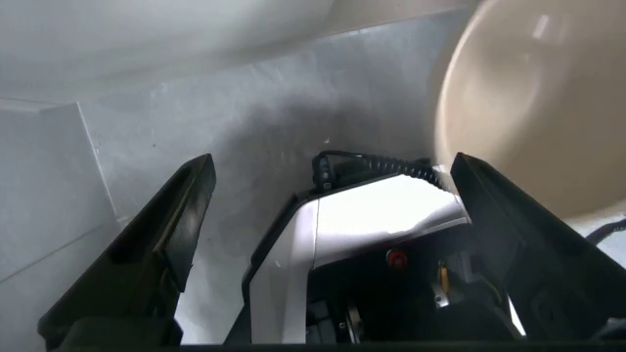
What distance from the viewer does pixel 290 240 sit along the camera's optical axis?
1.455ft

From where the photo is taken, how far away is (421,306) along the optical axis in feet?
1.51

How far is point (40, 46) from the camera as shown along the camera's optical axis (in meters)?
0.26

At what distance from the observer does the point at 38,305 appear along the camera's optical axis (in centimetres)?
42.0

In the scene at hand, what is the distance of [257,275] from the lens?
18.30 inches

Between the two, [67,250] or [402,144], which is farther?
[402,144]

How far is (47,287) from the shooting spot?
440mm

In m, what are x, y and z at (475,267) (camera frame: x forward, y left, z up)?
(0.465, -0.242, -0.126)

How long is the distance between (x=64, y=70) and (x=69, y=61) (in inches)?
1.15

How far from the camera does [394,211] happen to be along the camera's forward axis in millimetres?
447

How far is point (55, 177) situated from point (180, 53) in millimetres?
315

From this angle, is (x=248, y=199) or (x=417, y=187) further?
(x=248, y=199)

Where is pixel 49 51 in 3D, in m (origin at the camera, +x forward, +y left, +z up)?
(0.274, 0.225, 0.112)

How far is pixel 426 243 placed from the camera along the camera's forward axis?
46.6cm

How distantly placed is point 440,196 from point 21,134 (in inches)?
23.55

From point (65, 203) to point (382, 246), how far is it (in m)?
0.50

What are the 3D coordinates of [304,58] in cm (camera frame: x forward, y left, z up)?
(63.3, 1.2, 24.3)

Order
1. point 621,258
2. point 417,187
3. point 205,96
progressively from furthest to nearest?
point 621,258, point 205,96, point 417,187

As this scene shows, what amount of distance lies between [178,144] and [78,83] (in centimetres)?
25.1

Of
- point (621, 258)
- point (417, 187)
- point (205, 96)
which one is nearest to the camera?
point (417, 187)

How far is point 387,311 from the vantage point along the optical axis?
1.634 feet

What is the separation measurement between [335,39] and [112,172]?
51.1cm
